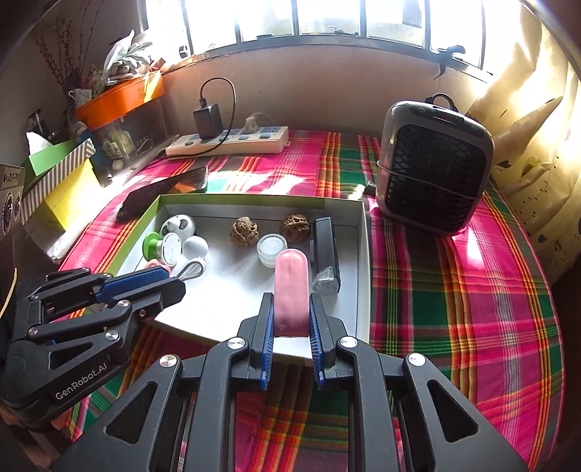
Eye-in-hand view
The surface at x=271, y=334 lies at a distance from the surface at x=221, y=85 of about 56.2 cm.
From the viewpoint of this photo, the surface at x=223, y=200 is 23.0 cm away.
Seen from the camera, the surface at x=163, y=101 lies at a depth of 45.2 cm.
The surface at x=271, y=334 appears at a camera distance of 9.1 cm.
The distance from the camera to the surface at x=242, y=74 exceeds that to the surface at x=219, y=185 by 9.9 cm.
The actual distance between the surface at x=163, y=101 and the surface at x=126, y=144 is close to 16.6 cm.
